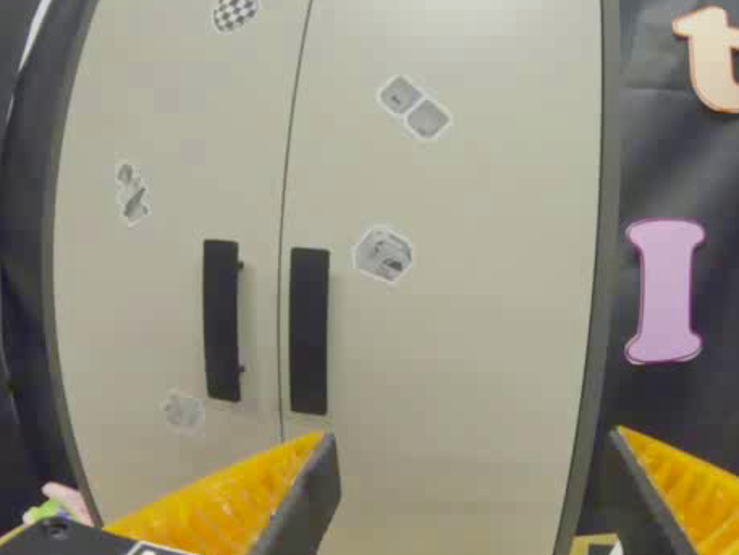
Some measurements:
Depth of the surface at (x=33, y=220) minus depth of the surface at (x=159, y=57)?
Options: 20.9 cm | 50.9 cm | 32.6 cm
50.9 cm
how far apart the surface at (x=130, y=547) and the surface at (x=361, y=445)
Options: 18.3 cm | 36.3 cm
36.3 cm
depth from camera for the surface at (x=361, y=445)
Options: 21.8 cm | 42.5 cm
42.5 cm
Next: the surface at (x=130, y=547) or the surface at (x=582, y=377), which is closer to the camera?
Options: the surface at (x=582, y=377) | the surface at (x=130, y=547)
the surface at (x=130, y=547)
The surface at (x=516, y=463) or the surface at (x=38, y=190), which one's closer?
Options: the surface at (x=38, y=190) | the surface at (x=516, y=463)
the surface at (x=516, y=463)
